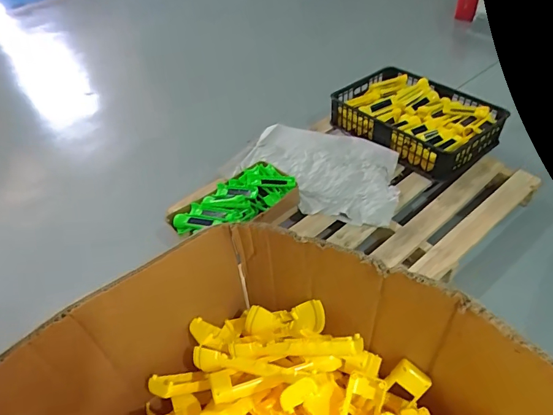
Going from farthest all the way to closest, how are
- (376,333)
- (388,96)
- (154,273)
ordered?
(388,96) > (376,333) > (154,273)

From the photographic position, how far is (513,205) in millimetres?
1339

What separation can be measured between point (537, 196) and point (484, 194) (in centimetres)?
18.2

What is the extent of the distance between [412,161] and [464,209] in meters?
0.247

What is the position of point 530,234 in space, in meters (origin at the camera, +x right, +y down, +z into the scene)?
(0.821, 0.086, 1.329)

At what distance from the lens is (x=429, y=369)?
487 millimetres

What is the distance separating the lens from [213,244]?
491mm

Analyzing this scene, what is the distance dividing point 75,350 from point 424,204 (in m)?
1.271

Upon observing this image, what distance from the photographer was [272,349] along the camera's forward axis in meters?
0.504

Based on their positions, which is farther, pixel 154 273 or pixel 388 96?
pixel 388 96

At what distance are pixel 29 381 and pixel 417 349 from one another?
0.424 meters

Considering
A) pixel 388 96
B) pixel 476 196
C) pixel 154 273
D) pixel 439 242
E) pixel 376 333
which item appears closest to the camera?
pixel 154 273

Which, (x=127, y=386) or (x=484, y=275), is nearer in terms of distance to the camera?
(x=127, y=386)

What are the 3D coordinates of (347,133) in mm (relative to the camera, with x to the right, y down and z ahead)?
(274, -286, 1590)

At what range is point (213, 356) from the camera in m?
0.519

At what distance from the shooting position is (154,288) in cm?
47.6

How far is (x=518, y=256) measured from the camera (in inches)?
50.75

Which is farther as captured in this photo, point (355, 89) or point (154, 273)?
point (355, 89)

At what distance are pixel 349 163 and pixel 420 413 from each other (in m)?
1.107

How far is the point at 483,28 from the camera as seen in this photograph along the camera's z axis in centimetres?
208.8

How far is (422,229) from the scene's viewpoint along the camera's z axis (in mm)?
1287

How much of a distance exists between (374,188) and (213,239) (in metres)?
1.012

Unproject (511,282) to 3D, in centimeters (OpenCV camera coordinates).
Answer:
(71.8, 22.8, 125.7)
